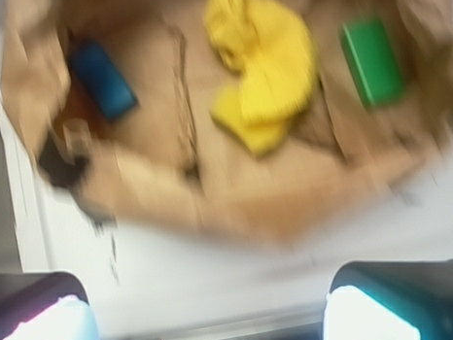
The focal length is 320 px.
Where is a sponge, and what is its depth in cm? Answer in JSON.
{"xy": [372, 61], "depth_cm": 22.9}
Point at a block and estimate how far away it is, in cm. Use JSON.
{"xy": [102, 79], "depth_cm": 25.8}
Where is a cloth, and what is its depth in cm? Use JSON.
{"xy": [261, 64], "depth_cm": 24.3}
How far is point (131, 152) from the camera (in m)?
0.265
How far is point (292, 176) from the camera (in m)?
0.248
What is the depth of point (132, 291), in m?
0.260
